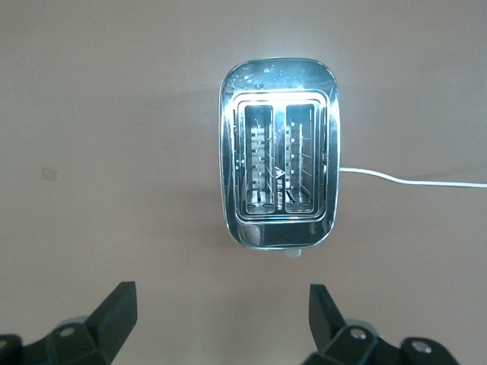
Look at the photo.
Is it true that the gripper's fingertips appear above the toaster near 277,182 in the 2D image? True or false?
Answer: False.
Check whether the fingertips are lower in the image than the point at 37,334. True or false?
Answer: False.
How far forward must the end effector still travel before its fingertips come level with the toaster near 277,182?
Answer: Around 9 inches to go.
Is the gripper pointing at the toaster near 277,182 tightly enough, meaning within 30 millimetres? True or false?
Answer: False
